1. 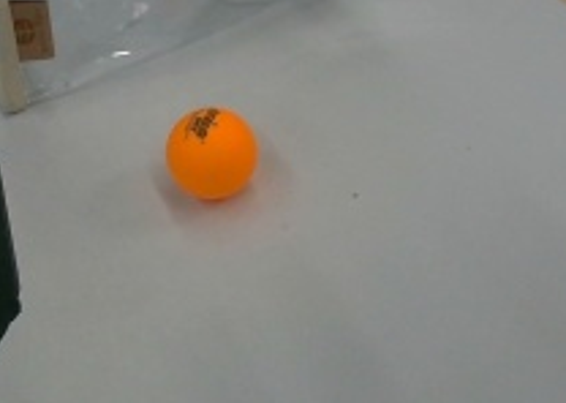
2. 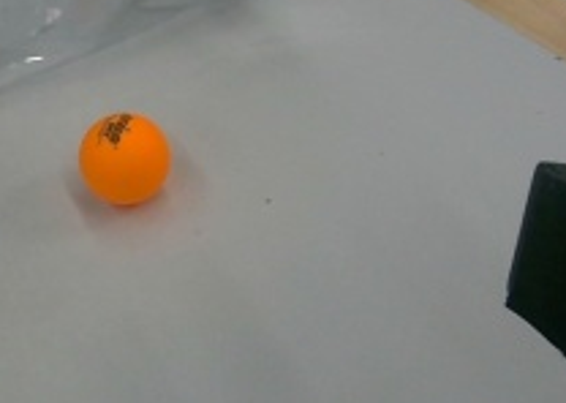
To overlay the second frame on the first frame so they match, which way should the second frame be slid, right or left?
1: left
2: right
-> 2
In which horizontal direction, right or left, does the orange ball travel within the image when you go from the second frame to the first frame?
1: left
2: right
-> 2
